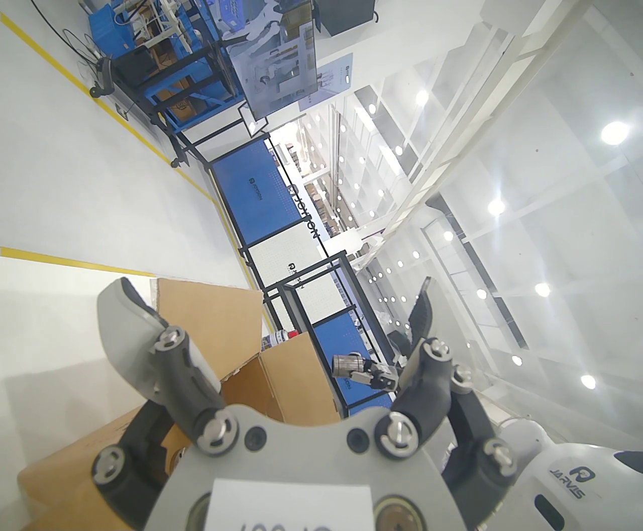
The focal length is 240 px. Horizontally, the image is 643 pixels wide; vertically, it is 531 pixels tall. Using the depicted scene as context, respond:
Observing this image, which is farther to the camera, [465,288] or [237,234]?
[465,288]

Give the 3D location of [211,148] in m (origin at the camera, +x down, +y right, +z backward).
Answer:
(-1.871, -1.467, -3.639)

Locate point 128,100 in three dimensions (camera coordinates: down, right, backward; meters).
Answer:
(-1.639, -1.729, -2.186)

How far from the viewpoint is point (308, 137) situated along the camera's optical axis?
6158 millimetres

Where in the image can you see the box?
[211, 314]

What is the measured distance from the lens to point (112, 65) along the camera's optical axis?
1827 millimetres

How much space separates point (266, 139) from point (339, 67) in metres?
1.46

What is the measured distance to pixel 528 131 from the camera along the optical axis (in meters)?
4.01

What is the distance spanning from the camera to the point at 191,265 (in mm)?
2057

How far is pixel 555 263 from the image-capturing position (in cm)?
437.6

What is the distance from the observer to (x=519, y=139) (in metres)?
4.20

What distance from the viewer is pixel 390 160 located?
599.5 cm

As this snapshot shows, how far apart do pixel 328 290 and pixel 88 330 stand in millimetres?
3005

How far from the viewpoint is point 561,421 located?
4.51 metres

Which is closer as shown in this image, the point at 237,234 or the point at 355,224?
the point at 237,234

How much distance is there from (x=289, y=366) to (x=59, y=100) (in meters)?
2.08

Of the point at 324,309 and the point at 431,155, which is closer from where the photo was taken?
the point at 324,309

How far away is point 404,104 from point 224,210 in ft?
14.98
